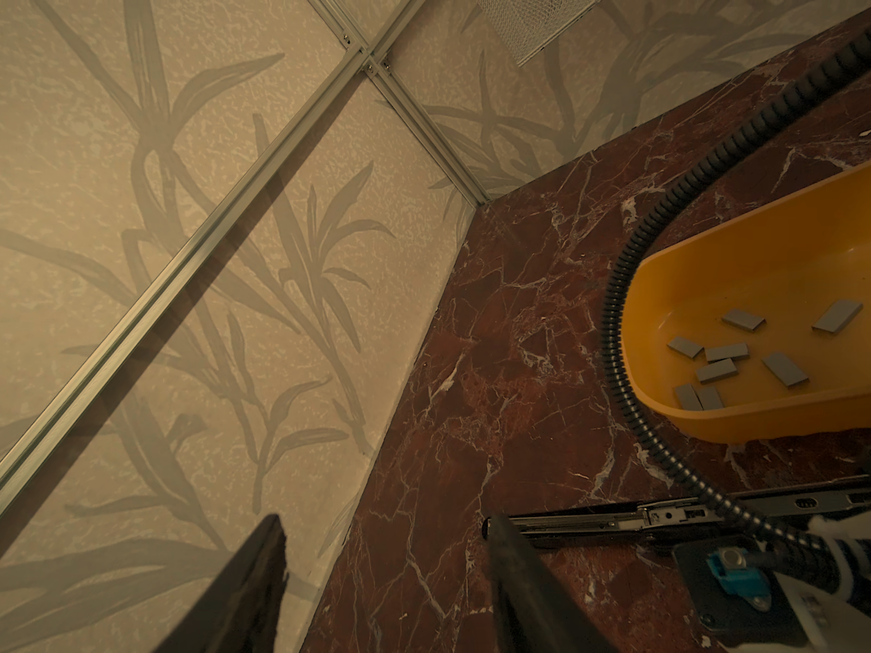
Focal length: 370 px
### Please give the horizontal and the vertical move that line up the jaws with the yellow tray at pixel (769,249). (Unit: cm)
32.8 centimeters to the right, then 0.2 centimeters up

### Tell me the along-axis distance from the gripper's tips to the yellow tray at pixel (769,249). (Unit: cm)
23.8 centimeters

